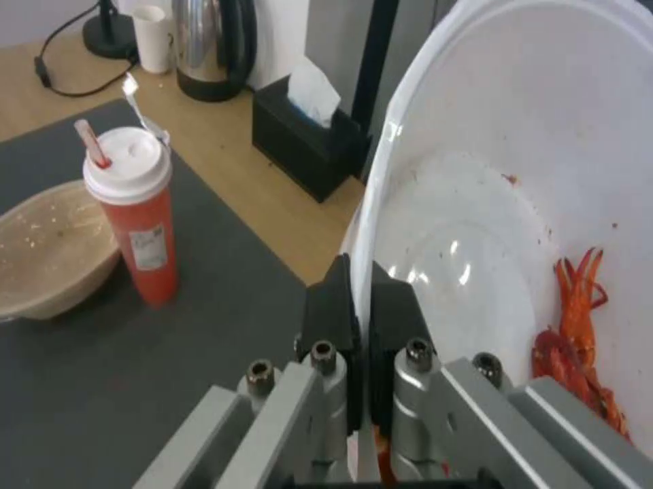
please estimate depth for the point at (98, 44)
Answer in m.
Approx. 0.79 meters
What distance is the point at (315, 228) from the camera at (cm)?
Approx. 65 centimeters
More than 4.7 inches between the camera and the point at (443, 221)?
Yep
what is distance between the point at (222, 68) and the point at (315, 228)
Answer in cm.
Approx. 38 centimeters
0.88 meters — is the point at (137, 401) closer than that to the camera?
Yep
